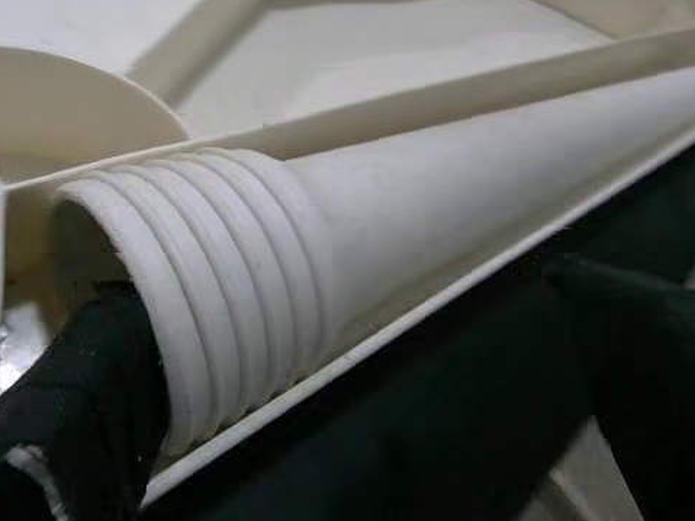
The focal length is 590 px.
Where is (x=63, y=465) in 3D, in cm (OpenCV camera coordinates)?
(-2.9, 2.1, 6.1)

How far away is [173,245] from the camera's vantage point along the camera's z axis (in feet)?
0.256

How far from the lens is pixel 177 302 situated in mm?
77

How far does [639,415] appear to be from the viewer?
80 mm

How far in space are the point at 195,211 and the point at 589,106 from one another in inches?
6.20

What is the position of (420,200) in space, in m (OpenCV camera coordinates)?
(0.015, -0.013, 0.127)

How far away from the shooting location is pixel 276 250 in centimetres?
9.0

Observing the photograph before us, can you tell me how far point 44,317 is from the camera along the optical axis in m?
0.104

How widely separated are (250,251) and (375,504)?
3.57 inches

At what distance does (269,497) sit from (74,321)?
3.07 inches

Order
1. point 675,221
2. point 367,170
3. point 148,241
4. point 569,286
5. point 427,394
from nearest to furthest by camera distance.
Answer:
point 148,241, point 569,286, point 367,170, point 427,394, point 675,221

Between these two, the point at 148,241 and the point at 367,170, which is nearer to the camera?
the point at 148,241

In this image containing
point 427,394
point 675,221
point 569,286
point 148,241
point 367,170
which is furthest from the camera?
point 675,221

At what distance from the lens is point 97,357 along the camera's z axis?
6.7 cm

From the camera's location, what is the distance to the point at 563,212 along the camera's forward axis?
0.180m

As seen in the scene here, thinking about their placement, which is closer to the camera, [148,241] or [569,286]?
[148,241]

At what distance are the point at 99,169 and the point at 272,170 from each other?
0.084 ft

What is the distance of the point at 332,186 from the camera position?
0.109m

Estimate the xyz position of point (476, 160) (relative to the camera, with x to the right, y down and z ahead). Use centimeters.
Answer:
(3.1, -2.5, 14.5)

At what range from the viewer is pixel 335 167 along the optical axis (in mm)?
115

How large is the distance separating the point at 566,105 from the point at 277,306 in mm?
139

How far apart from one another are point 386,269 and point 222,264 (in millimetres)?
45

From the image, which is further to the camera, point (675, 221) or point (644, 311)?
point (675, 221)
